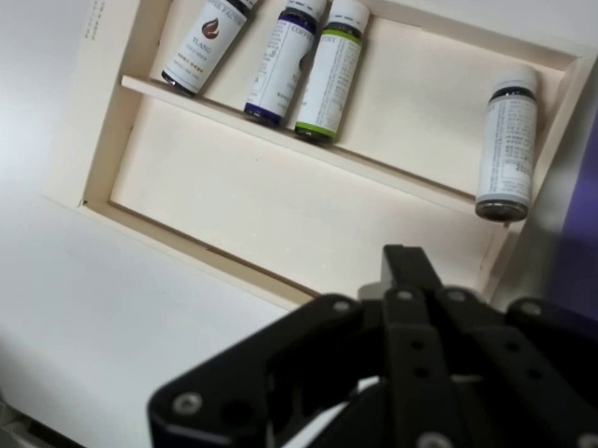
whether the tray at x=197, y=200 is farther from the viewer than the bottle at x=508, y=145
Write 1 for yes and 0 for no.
1

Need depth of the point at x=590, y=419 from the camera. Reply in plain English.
From the viewpoint of this photo, the point at x=590, y=419 is 7.2 cm away.

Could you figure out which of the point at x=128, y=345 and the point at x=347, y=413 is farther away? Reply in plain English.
Of the point at x=128, y=345 and the point at x=347, y=413, the one farther from the camera is the point at x=128, y=345.

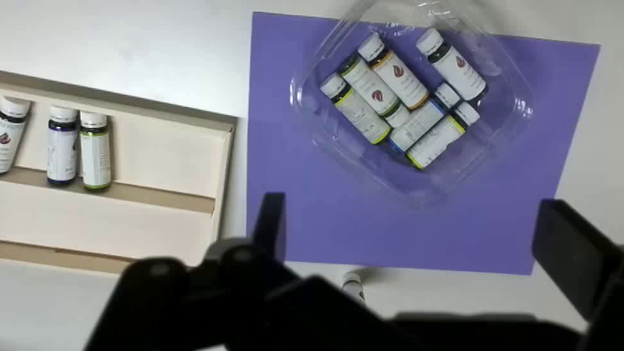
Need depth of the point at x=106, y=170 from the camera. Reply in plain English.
From the viewpoint of this photo, the point at x=106, y=170 is 45.5 cm away.

